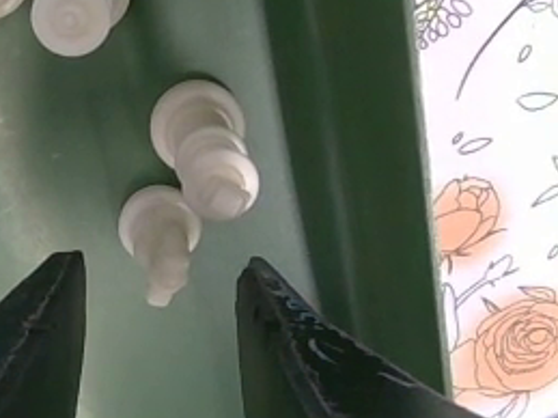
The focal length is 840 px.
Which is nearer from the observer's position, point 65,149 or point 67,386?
point 67,386

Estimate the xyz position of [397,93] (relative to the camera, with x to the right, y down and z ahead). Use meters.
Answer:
(0.017, -0.017, 0.128)

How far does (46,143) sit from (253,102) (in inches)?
1.76

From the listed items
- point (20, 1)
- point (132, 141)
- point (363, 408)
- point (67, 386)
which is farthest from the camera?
point (132, 141)

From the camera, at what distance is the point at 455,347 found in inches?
8.33

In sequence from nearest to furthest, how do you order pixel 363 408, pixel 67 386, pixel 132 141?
pixel 363 408, pixel 67 386, pixel 132 141

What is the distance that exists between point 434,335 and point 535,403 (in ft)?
0.312

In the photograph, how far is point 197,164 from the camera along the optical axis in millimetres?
142

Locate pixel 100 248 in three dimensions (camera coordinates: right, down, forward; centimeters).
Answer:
(-4.0, 0.9, 18.5)

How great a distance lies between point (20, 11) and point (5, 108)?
2.1 centimetres

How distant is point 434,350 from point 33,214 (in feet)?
0.293

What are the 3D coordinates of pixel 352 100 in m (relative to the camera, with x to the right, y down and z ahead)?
(0.013, -0.021, 0.161)

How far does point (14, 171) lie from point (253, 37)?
2.29 inches

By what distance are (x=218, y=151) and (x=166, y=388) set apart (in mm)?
82

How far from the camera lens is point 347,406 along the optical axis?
84 millimetres

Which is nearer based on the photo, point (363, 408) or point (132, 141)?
point (363, 408)

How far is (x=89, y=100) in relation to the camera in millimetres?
172

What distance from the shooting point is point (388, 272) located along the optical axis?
166 mm

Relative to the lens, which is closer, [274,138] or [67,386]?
[67,386]

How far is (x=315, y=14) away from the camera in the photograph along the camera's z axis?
17.0 cm

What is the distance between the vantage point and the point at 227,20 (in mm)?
171

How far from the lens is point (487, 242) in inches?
7.95

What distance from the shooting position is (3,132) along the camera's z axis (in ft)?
0.562
